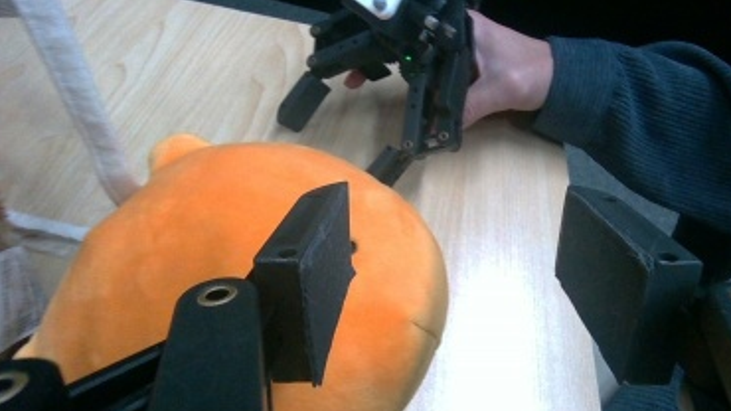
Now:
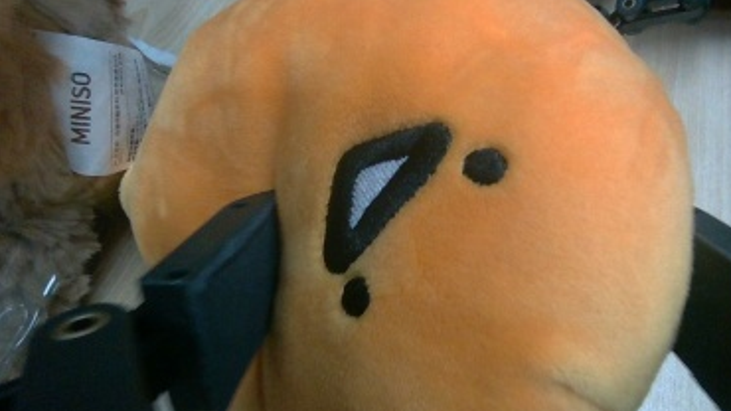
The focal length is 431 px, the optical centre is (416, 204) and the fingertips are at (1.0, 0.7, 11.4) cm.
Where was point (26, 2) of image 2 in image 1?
out of view
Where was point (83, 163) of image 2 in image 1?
out of view
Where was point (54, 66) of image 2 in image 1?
out of view
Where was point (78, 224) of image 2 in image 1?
out of view
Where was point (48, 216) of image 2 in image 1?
out of view
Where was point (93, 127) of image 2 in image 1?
out of view
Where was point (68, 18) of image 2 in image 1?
out of view
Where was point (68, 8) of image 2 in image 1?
out of view
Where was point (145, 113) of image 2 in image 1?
[29, 293]
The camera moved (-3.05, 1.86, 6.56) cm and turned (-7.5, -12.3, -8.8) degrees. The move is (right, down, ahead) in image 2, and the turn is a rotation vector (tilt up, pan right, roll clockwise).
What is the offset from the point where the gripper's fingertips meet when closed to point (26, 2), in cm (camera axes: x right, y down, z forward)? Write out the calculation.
Match in image 1: out of view, so can't triangulate
Depth by eye ~ 9.7 cm
Right of the camera = (x - centre x) * depth / focal length = (26 - 416) * 9.7 / 431 = -8.8 cm
Down from the camera = (y - centre y) * depth / focal length = (2 - 204) * 9.7 / 431 = -4.5 cm
Offset = (right, down, depth) - fingertips = (-8.8, -4.5, 9.7) - (1.0, 0.7, 11.4) = (-9.8, -5.2, -1.7) cm
Between the fingers? no
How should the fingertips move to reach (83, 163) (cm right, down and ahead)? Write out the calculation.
Match in image 1: out of view, so can't triangulate
Depth by eye ~ 11.7 cm
Right of the camera ~ -9.2 cm
Down from the camera ~ -1.1 cm
Offset = (right, down, depth) - fingertips = (-9.2, -1.1, 11.7) - (1.0, 0.7, 11.4) = (-10.2, -1.8, 0.3) cm
Between the fingers? no
